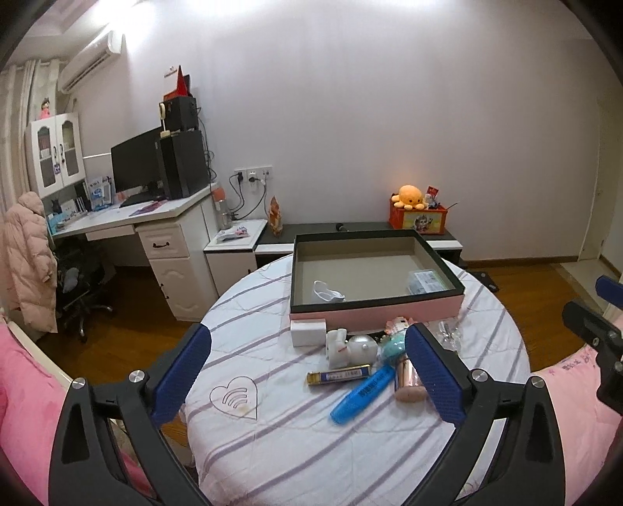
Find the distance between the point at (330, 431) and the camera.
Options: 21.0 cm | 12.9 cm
21.0 cm
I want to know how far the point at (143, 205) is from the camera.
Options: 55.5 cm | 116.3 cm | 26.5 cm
116.3 cm
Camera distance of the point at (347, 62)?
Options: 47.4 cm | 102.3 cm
102.3 cm
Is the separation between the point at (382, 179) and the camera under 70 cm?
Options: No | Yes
No
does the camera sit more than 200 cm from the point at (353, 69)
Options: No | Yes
No
